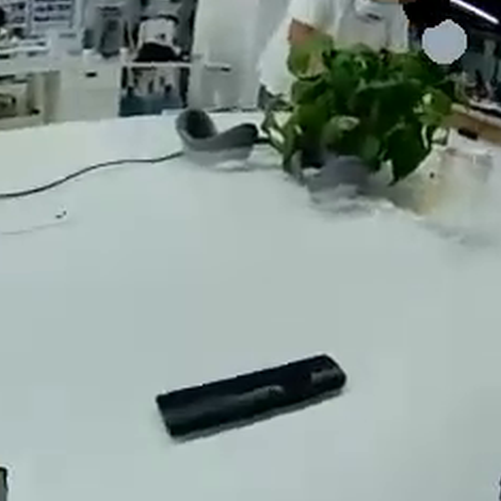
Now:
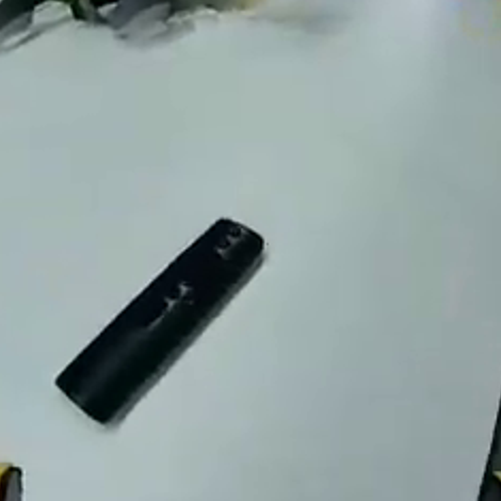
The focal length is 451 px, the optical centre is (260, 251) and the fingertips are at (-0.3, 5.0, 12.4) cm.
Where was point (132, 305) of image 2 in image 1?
[234, 378]
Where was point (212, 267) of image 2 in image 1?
[301, 381]
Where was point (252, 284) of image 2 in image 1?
[327, 403]
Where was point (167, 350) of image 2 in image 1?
[246, 415]
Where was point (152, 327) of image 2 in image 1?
[241, 398]
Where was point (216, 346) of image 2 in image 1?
[285, 428]
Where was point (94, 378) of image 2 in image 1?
[182, 410]
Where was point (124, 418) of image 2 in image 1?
[192, 440]
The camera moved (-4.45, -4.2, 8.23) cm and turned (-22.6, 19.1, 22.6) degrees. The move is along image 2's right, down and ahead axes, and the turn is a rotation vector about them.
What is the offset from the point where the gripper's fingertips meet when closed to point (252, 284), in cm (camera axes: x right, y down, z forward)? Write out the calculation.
Match in image 1: (327, 403)
Lens distortion: too large to triangulate
Estimated depth ~ 28.0 cm
Right of the camera = (x - centre x) * depth / focal length = (252 - 260) * 28.0 / 451 = -0.5 cm
Down from the camera = (y - centre y) * depth / focal length = (284 - 251) * 28.0 / 451 = 2.0 cm
From the fingertips = (right, down, depth) - fingertips = (-0.5, 2.0, 28.0) - (-0.3, 5.0, 12.4) = (-0.2, -3.0, 15.6) cm
Would closing now pinch that exact spot? no
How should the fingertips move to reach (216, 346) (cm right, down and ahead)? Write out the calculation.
Match in image 1: (285, 428)
Lens distortion: too large to triangulate
Estimated depth ~ 25.2 cm
Right of the camera = (x - centre x) * depth / focal length = (216 - 260) * 25.2 / 451 = -2.5 cm
Down from the camera = (y - centre y) * depth / focal length = (346 - 251) * 25.2 / 451 = 5.3 cm
From the fingertips = (right, down, depth) - fingertips = (-2.5, 5.3, 25.2) - (-0.3, 5.0, 12.4) = (-2.2, 0.3, 12.8) cm
Would closing now pinch that exact spot? no
